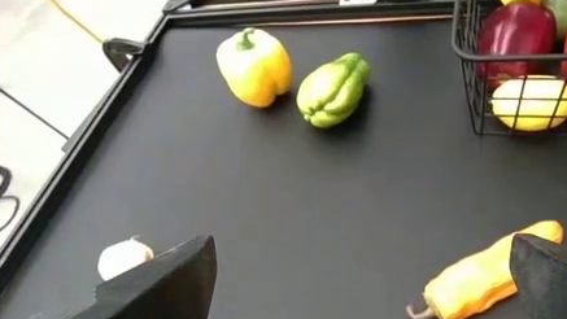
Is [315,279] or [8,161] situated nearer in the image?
[315,279]

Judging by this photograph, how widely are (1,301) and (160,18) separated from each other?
1.490ft

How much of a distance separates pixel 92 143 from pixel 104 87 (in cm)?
189.0

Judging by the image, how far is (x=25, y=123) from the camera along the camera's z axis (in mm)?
2325

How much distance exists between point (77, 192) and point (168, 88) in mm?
181

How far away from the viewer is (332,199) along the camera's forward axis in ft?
1.353

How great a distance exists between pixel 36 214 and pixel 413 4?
1.694 feet

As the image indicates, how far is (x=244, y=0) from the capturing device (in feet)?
2.224

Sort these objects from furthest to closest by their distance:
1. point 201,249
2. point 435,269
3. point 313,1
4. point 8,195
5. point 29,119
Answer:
1. point 29,119
2. point 8,195
3. point 313,1
4. point 435,269
5. point 201,249

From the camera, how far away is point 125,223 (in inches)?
18.86

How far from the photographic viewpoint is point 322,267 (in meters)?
0.372

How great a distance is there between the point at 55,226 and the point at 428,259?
42.3 cm

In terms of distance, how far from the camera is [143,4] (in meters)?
2.753

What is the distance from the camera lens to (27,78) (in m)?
2.600

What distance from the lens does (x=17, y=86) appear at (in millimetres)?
2582

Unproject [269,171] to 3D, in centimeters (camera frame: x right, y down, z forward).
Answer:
(-1.4, 1.4, 45.9)

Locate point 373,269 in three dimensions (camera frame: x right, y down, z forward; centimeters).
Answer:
(7.8, 9.5, 35.5)

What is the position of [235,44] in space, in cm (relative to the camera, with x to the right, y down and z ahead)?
(-5.2, -12.7, 48.3)

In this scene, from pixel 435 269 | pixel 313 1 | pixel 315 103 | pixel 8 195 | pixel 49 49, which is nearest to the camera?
pixel 435 269

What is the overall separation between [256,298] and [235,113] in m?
0.243

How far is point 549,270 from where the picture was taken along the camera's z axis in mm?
84

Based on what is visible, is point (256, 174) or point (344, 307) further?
point (256, 174)

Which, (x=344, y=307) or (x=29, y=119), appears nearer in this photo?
(x=344, y=307)
